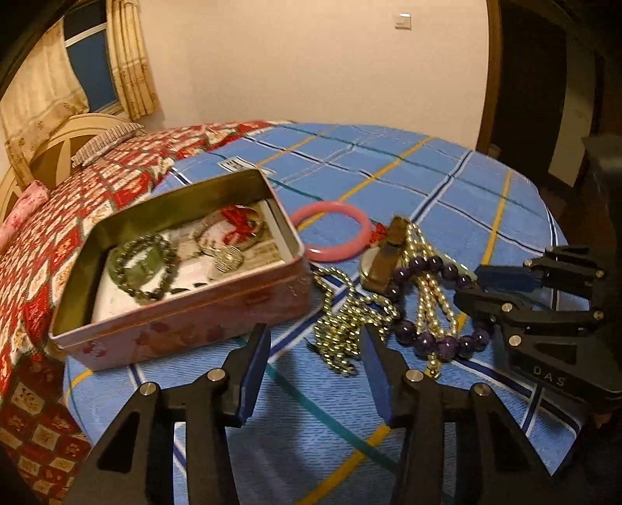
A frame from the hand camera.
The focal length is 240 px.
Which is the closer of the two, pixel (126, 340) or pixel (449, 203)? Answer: pixel (126, 340)
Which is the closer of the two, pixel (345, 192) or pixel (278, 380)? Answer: pixel (278, 380)
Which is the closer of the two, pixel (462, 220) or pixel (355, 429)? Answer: pixel (355, 429)
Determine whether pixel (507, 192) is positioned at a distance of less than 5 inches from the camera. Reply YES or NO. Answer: NO
